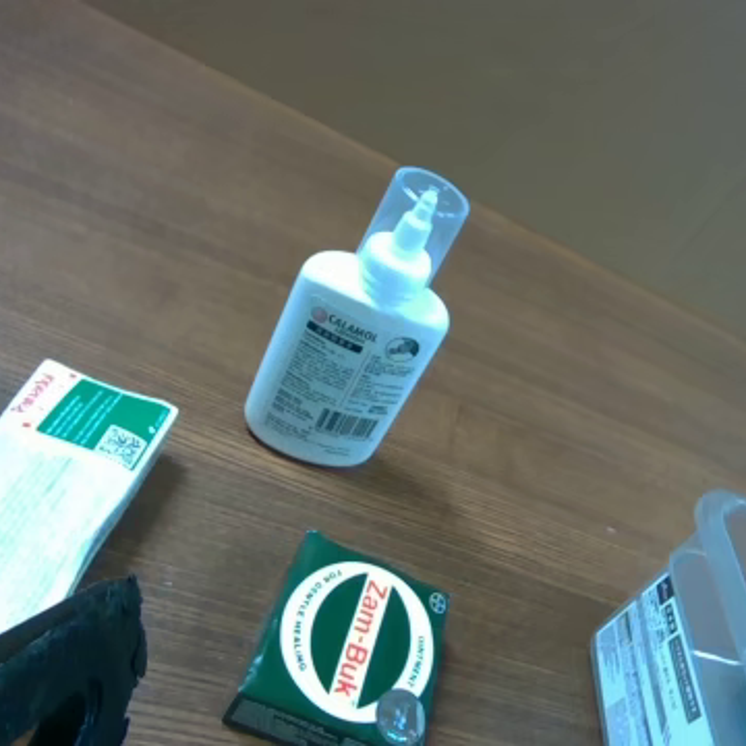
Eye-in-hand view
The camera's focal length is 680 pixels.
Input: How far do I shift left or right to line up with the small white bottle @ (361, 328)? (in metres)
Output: left by 0.043 metres
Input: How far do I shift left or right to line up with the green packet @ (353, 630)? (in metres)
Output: left by 0.041 metres
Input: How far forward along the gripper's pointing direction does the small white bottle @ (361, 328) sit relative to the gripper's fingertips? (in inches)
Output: about 6.7 inches
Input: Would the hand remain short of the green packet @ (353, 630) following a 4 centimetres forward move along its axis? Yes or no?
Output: yes
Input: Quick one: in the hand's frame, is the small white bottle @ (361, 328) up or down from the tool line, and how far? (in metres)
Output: down by 0.026 metres
